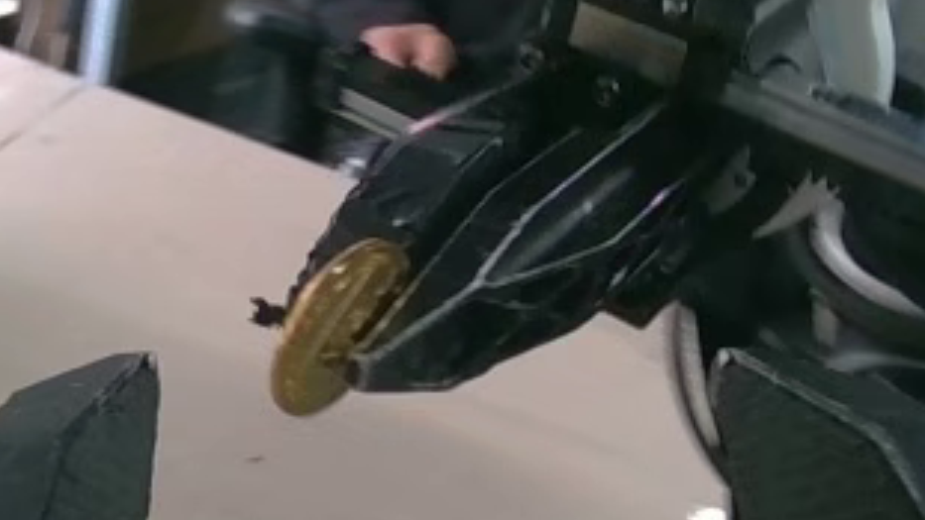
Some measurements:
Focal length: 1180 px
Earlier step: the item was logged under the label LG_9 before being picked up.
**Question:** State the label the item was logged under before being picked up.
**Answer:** LG_9

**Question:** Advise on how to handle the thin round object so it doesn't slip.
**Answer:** Grip it firmly by its edge.

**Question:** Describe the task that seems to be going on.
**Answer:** A robot gripper seems to be holding up a gold-coloured disc, perhaps to pass it to another gripper.

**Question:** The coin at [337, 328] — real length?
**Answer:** approx. 2.5 cm

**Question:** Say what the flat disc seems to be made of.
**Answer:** It seems to be made of shiny, gold-coloured metal.

